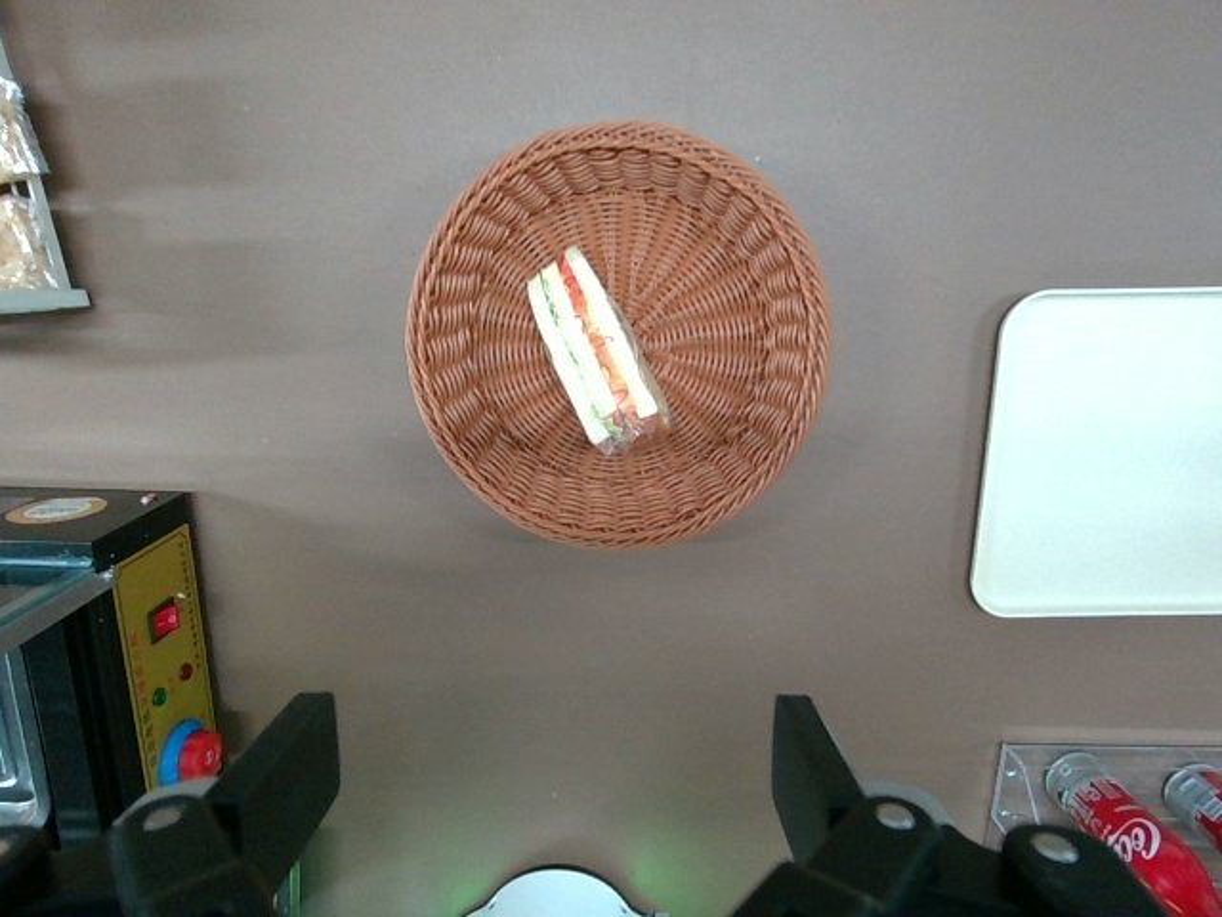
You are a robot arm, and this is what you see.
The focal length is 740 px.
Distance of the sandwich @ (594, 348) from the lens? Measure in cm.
Approximately 47.2 cm.
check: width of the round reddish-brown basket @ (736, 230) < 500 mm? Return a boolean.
True
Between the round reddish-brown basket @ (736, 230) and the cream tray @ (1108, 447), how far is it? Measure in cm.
Approximately 34.5 cm.
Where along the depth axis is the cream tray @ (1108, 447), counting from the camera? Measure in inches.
Approximately 22.9 in.
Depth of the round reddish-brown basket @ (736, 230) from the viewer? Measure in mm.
Approximately 519 mm.
